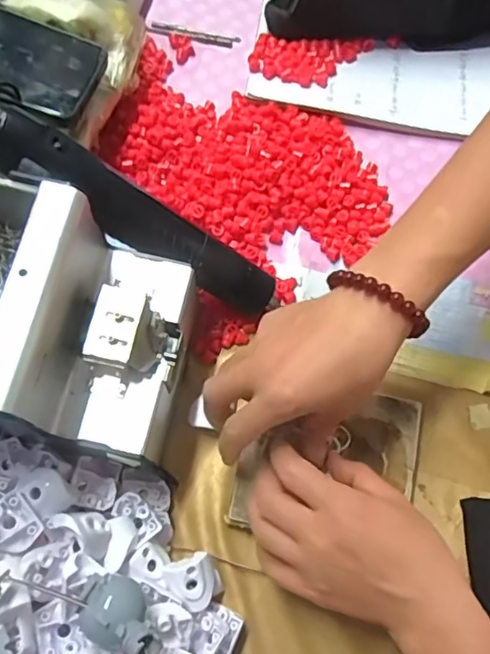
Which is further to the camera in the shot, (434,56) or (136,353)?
(434,56)

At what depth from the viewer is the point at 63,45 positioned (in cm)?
43.8

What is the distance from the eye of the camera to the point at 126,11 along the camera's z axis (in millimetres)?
476

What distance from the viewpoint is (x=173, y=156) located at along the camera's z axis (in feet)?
1.553

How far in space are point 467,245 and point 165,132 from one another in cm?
27.9

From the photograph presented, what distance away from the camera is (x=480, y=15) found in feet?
1.654

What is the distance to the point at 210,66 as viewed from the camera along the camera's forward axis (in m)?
0.527

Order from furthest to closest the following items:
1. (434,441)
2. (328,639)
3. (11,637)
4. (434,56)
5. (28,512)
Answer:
(434,56)
(434,441)
(328,639)
(28,512)
(11,637)

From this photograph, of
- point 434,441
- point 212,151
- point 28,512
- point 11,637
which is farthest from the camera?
point 212,151

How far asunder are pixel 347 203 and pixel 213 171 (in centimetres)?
10.9

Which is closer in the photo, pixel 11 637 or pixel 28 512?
pixel 11 637

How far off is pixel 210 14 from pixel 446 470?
1.481 ft

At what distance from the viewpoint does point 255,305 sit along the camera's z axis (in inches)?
15.93

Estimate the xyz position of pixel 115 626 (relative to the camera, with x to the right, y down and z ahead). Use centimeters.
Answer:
(-6.7, 15.6, 27.9)

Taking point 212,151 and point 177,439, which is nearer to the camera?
point 177,439

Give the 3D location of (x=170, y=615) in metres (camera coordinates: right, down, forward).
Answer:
(-0.044, 0.169, 0.315)

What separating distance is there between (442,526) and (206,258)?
9.73 inches

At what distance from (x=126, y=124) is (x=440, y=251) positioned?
300 millimetres

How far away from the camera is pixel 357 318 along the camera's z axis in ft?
0.989

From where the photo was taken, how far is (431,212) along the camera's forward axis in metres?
0.305

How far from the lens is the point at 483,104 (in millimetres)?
495

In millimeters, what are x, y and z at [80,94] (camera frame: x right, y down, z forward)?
(-117, -163, 419)

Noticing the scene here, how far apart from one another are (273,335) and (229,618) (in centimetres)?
18.4
